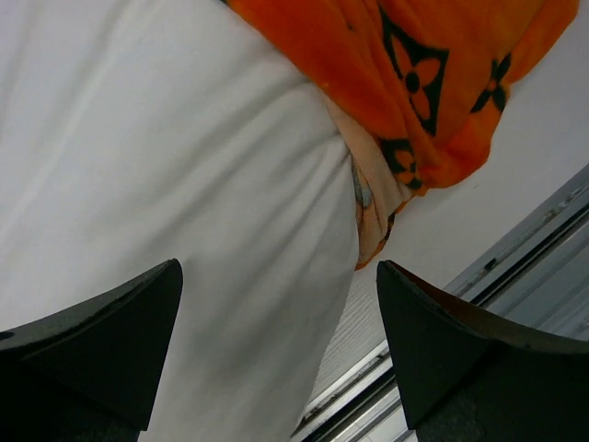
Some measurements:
[request] Guess how far the spot at pixel (421,225) is from the lens. In cm, please. Number only.
[reply] 38.0
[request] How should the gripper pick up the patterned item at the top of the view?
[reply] Pinch a loose fold of it gently and lift slowly so it doesn't snag.
[request] What is the direct line distance between the rail at (515,267) and the spot at pixel (455,348) in cm? Number only.
[reply] 35.8
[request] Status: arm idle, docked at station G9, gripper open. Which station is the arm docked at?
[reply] Station G9
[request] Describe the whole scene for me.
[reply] A large piece of white fabric fills the left and middle of the view, with an orange cloth with a dark flower pattern at the top. Both lie on a pale surface, with metallic rails or tracks running diagonally at the lower right. Two dark gripper fingers reach in from the bottom corners.
[request] Give me the depth of the rail at (515,267). In cm, please. Number only.
[reply] 37.6
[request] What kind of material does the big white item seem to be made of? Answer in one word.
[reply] Fabric
